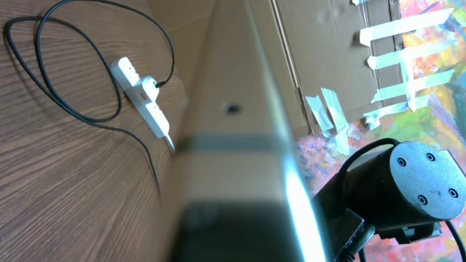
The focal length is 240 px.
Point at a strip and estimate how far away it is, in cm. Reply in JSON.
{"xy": [402, 25], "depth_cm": 89.6}
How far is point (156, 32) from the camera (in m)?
0.860
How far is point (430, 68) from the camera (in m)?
0.951
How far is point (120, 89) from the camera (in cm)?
50.9
